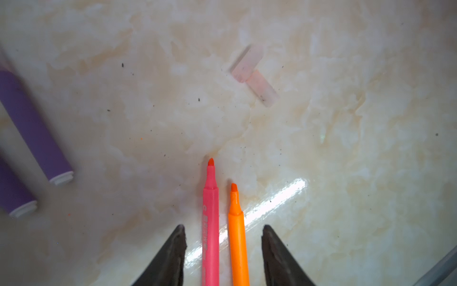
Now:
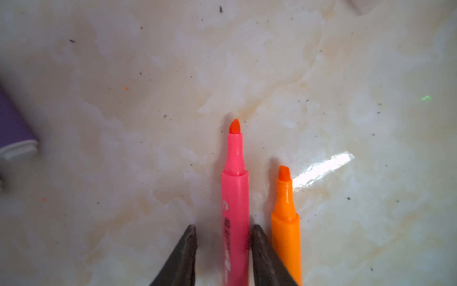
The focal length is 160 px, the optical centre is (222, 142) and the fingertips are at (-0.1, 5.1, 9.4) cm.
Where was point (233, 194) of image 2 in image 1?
[209, 200]
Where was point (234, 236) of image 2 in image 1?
[210, 226]
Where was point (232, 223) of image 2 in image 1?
[209, 218]
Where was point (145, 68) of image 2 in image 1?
[154, 127]
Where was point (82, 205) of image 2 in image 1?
[100, 216]
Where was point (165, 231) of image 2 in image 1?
[160, 231]
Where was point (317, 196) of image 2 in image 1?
[254, 201]
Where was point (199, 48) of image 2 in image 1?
[186, 118]
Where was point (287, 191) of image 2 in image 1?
[236, 197]
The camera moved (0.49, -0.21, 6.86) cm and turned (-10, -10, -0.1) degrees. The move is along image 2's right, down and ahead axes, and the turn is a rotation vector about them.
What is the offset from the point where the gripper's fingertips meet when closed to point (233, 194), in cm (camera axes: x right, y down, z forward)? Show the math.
Same point in image 1: (209, 200)
Lens distortion: small, but non-square pixels can throw off triangulation
Depth by eye ≈ 8.2 cm
Right of the camera ≈ 0.5 cm
Down from the camera ≈ 2.5 cm
From the fingertips = (right, down, depth) - fingertips = (0.5, 2.5, 8.2) - (-0.1, 5.1, 9.4) = (0.6, -2.6, -1.2) cm
If I closed now, would that point be between the fingertips? no
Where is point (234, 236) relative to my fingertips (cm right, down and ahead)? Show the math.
Same point in image 1: (210, 226)
Lens distortion: small, but non-square pixels can throw off triangulation
Depth by eye ≈ 8.5 cm
Right of the camera ≈ 0.7 cm
Down from the camera ≈ 4.6 cm
From the fingertips = (right, down, depth) - fingertips = (0.7, 4.6, 8.5) - (-0.1, 5.1, 9.4) = (0.8, -0.5, -0.9) cm
If I closed now, would that point be between the fingertips? yes
